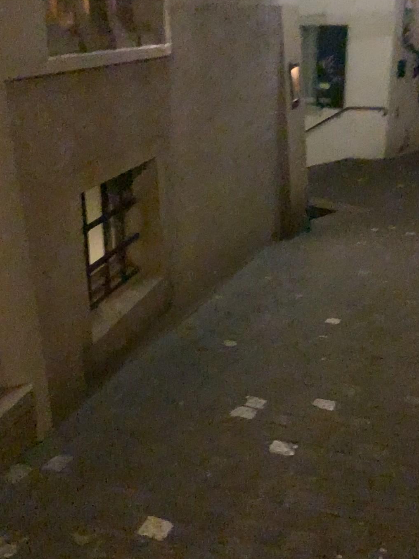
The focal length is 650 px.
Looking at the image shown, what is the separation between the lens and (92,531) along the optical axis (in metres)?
2.13

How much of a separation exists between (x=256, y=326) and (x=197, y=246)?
749 millimetres

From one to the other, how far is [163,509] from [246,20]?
381 centimetres

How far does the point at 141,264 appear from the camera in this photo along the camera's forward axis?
3.74m

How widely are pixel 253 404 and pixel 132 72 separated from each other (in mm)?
1695

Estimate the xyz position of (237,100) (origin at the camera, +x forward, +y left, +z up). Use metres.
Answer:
(4.87, -0.21, 1.35)

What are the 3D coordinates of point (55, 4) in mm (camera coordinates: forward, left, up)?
(2582, 616, 1095)

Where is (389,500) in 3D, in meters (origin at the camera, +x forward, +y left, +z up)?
(2.36, -0.64, -0.79)

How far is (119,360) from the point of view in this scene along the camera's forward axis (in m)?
3.41

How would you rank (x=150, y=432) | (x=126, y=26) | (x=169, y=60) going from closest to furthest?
(x=150, y=432) → (x=126, y=26) → (x=169, y=60)

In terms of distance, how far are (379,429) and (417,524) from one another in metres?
0.66

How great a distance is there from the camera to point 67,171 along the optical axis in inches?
106

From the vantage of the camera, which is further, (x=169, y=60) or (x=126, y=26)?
(x=169, y=60)

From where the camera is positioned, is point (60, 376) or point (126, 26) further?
point (126, 26)

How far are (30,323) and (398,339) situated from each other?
2318mm

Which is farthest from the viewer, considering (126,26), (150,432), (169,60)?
(169,60)

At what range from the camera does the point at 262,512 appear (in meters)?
2.26

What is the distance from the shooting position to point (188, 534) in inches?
83.9

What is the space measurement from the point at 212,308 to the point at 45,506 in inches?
87.8

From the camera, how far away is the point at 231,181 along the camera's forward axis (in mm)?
4933

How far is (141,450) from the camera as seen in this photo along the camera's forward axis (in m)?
2.61

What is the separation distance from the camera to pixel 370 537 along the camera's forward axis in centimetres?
216
